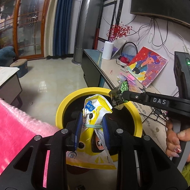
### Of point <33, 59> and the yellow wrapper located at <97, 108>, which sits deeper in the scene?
Point <33, 59>

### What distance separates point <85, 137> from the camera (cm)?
Roughly 10.1 cm

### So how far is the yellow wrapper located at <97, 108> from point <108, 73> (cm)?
Roughly 58.1 cm

